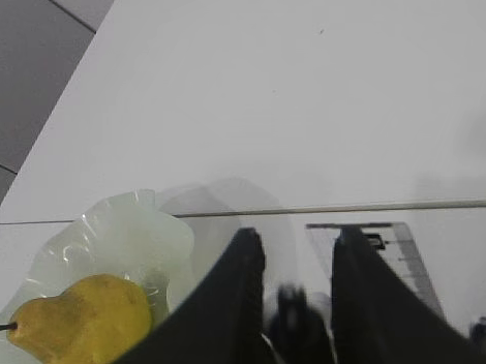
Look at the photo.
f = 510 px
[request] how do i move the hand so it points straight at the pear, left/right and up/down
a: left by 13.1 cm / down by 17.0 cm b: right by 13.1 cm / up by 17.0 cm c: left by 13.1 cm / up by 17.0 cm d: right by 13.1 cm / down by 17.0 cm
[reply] a
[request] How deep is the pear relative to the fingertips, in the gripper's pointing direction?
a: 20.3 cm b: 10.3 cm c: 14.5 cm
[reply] c
